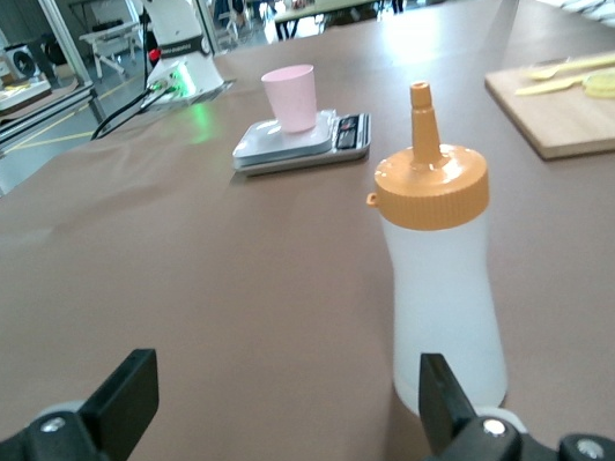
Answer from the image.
Question: Estimate the camera's range to the sauce bottle at (437, 266). (in centimeters)
Answer: 21.2 centimetres

Question: How much higher or lower than the tool line is the sauce bottle at (437, 266), as seen by the wrist camera, in centimeters?
Answer: up: 2.2 centimetres

Question: Looking at the image, is the sauce bottle at (437, 266) situated on the gripper's left or right?
Answer: right

